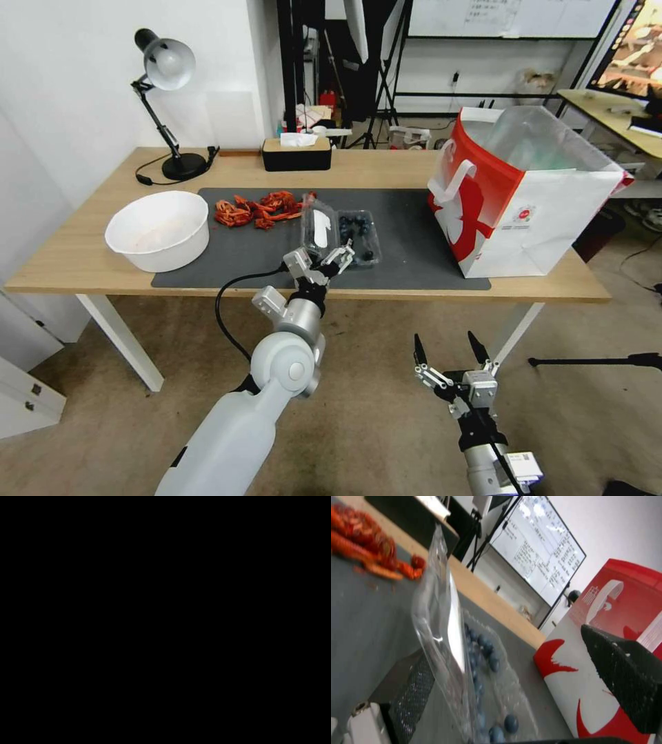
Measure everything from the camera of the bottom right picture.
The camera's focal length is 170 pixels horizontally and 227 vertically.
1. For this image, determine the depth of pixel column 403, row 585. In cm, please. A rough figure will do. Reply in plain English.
From where the picture was taken, pixel column 403, row 585 is about 28cm away.
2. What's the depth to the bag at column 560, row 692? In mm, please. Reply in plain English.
The estimated depth of the bag at column 560, row 692 from the camera is 397mm.
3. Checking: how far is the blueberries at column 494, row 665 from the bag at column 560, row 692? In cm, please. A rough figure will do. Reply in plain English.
A string stretched from the blueberries at column 494, row 665 to the bag at column 560, row 692 would measure 20cm.
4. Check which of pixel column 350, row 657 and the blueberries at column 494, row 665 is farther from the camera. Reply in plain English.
Of the pair pixel column 350, row 657 and the blueberries at column 494, row 665, the one farther out is the blueberries at column 494, row 665.
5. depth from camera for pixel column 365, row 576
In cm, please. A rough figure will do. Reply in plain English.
Pixel column 365, row 576 lies at roughly 23cm from the camera.
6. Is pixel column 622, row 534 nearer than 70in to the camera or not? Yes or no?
no
